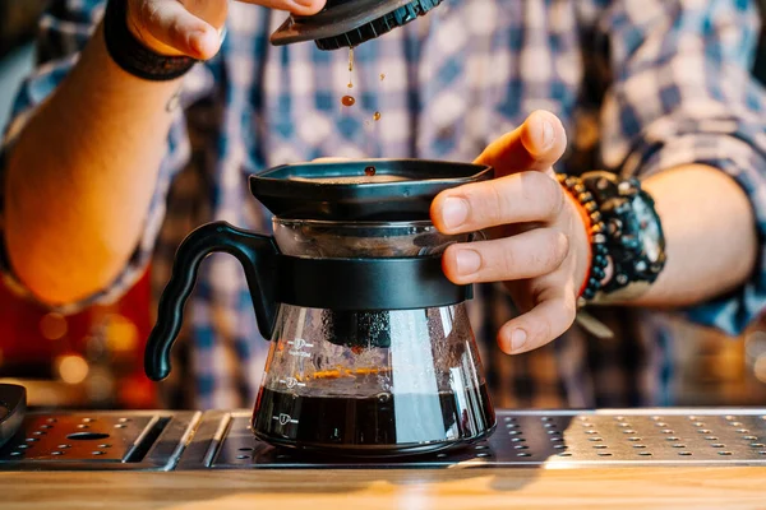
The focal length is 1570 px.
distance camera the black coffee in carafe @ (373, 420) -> ~0.626 meters
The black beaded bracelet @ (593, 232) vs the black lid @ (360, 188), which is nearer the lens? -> The black lid
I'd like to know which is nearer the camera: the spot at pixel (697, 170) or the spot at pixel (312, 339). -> The spot at pixel (312, 339)
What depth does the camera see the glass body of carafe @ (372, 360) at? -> ~0.632 meters
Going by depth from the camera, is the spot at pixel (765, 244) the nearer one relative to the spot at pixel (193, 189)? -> Yes
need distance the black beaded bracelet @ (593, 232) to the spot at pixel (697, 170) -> ~0.167 meters
